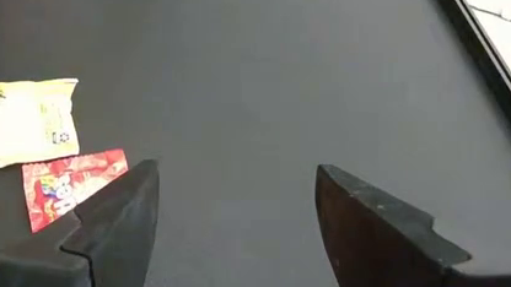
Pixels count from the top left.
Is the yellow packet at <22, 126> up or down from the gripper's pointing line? You'd move down.
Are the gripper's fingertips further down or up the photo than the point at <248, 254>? In the photo, the gripper's fingertips appear further up.
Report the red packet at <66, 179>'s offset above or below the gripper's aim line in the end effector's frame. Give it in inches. Shift 3.6 inches down.
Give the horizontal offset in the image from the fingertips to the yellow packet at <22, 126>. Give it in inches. Should be 5.6 inches left.
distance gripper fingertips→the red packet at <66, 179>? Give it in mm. It's 207 millimeters.
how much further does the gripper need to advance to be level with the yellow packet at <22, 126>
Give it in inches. Roughly 6.6 inches.
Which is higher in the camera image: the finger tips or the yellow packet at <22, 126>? The yellow packet at <22, 126> is higher in the camera image.
